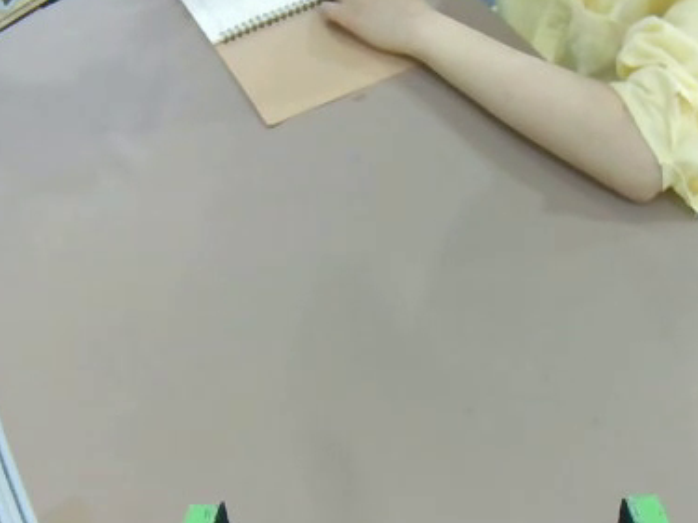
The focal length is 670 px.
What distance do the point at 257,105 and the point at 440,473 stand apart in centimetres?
37.5

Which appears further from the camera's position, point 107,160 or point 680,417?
point 107,160

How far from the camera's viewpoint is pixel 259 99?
630 millimetres

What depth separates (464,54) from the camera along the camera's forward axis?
1.944 ft

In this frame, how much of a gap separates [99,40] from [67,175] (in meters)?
0.194

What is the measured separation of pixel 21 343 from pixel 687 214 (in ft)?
1.903

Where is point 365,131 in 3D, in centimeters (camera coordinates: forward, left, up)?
(60.3, -1.4, 11.7)

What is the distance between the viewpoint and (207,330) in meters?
0.512

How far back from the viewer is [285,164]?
58.8 centimetres

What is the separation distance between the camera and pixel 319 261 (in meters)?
0.537

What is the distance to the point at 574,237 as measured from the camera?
0.536 m

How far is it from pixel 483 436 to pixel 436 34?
36.8cm

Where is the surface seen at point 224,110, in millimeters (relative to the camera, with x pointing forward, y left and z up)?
(626, 119, 143)

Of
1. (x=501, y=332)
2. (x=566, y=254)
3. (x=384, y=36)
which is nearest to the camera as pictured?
(x=501, y=332)

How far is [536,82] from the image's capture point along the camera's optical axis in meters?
0.556

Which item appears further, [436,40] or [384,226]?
[436,40]

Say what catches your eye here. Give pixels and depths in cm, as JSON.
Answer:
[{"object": "brown-covered spiral notebook", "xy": [281, 4], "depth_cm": 69.7}]

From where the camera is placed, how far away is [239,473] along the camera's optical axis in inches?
17.89
